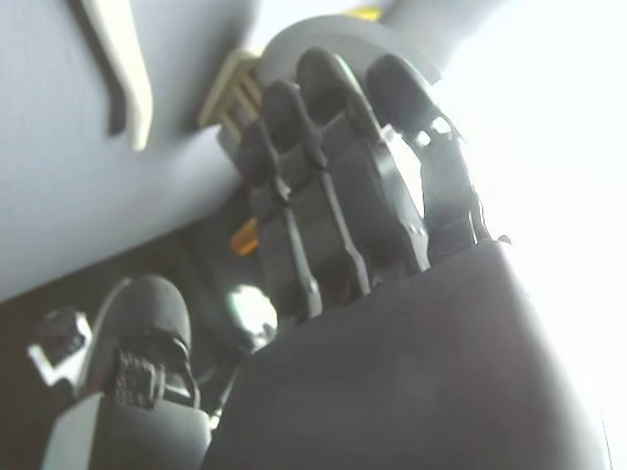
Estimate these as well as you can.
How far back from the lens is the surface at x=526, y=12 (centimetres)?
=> 39.6 centimetres or so.
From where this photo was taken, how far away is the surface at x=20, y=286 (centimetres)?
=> Approximately 61.9 centimetres.
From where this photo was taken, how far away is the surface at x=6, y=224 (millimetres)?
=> It's 419 millimetres away.
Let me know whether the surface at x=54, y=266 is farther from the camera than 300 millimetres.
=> Yep.
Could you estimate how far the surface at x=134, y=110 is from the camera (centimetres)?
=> Its depth is about 32.5 centimetres.
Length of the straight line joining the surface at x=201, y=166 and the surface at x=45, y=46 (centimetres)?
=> Estimated: 34.4 centimetres.
